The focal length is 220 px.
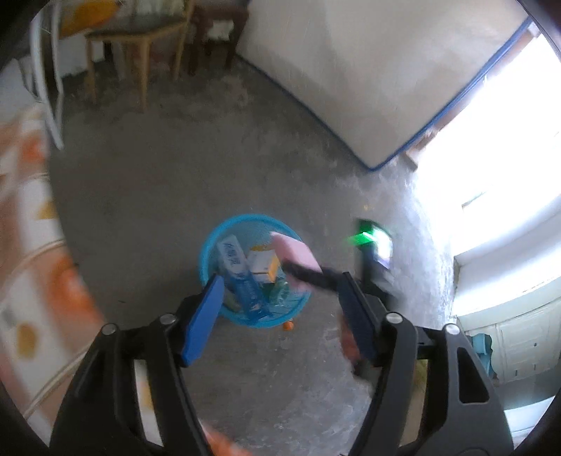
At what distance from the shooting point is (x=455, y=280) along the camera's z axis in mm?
1142

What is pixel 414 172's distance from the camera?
143.2cm

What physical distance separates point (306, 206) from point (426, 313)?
2.867 feet

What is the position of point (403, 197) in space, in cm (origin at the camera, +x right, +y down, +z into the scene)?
(75.9, -15.9, 118.7)

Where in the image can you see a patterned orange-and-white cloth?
(32, 267)

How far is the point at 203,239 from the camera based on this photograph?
63.5 cm

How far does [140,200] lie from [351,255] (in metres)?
0.810

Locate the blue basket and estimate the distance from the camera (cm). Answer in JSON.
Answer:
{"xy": [210, 253], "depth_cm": 43.2}

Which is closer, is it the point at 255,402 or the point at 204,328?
the point at 204,328

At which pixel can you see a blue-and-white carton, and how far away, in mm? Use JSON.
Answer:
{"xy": [238, 277], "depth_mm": 406}

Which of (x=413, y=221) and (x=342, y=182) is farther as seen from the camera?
(x=413, y=221)

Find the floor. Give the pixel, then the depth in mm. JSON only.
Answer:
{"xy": [182, 182], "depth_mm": 683}

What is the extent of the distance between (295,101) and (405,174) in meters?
0.914

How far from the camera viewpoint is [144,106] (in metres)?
0.735

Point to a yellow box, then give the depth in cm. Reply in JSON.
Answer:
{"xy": [263, 267], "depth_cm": 46.2}

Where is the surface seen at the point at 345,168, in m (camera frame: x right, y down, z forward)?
(0.330, -0.284, 1.056)

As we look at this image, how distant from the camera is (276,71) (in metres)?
1.125

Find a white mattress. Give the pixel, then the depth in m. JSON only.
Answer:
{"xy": [368, 77], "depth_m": 0.839}

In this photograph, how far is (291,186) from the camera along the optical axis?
2.815ft

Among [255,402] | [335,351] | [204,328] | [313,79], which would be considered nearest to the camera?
[204,328]

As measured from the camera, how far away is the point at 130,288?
18.98 inches

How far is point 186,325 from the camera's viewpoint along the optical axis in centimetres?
7.2

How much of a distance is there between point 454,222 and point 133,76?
2.613 metres
